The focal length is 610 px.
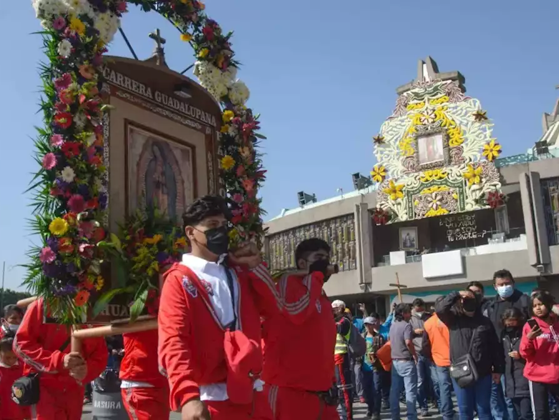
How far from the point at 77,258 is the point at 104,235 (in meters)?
0.25

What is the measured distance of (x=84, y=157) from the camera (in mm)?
4240

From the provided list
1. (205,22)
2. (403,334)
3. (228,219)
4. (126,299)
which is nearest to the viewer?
(228,219)

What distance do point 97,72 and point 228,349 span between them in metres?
2.42

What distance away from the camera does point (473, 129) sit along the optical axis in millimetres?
29101

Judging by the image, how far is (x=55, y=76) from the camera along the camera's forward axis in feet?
14.2

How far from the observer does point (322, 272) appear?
4176 millimetres

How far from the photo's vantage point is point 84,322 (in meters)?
4.10

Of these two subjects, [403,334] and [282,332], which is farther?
[403,334]

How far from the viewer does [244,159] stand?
5577mm

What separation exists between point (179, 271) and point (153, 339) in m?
1.48

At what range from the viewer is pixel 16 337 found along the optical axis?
487 cm

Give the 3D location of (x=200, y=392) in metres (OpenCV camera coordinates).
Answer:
(-0.39, 0.91, 3.04)

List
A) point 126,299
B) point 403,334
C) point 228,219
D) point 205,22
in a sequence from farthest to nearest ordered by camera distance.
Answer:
point 403,334, point 205,22, point 126,299, point 228,219

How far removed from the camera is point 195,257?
3367 mm

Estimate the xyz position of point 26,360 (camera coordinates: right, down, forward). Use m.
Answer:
(-1.97, 1.17, 4.78)

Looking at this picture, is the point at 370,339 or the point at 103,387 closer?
the point at 103,387

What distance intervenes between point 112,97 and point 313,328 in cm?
225

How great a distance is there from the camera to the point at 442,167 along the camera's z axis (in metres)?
29.4

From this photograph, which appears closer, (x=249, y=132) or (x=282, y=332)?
(x=282, y=332)

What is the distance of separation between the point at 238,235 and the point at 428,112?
26604 millimetres

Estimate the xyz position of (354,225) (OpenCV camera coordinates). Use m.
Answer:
(4.06, 0.86, 32.51)

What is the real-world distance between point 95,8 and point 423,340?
25.2 ft
